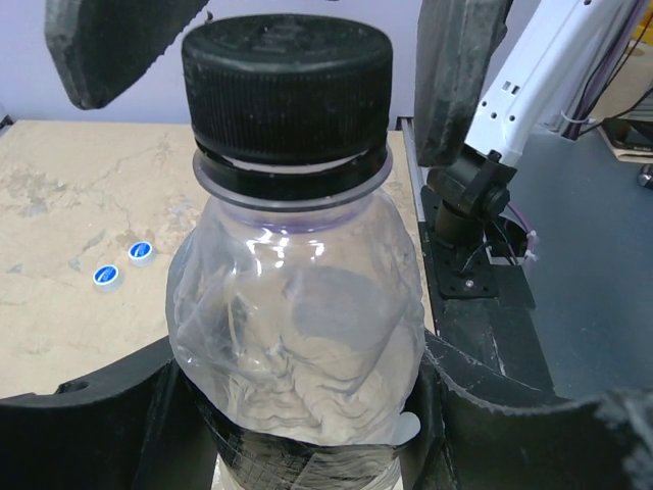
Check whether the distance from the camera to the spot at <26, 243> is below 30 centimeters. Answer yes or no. no
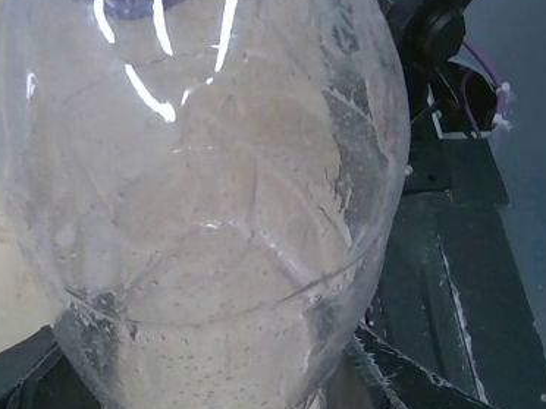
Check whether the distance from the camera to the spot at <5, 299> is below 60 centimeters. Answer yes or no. yes
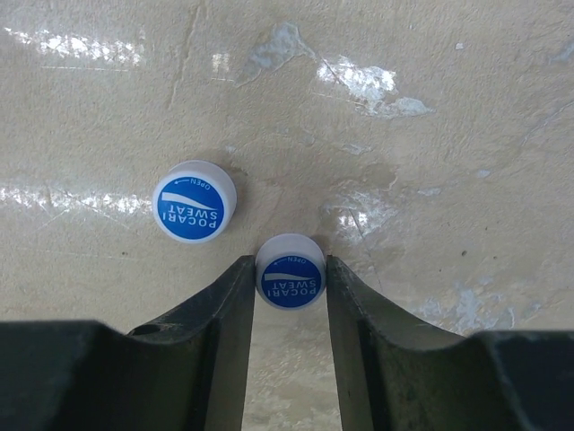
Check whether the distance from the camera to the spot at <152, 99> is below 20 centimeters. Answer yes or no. yes
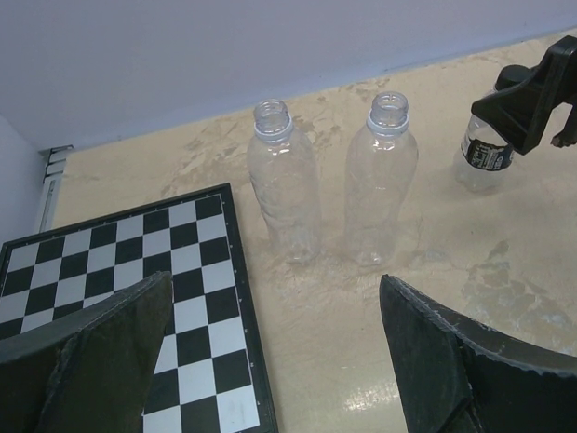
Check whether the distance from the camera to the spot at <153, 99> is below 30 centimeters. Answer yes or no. no
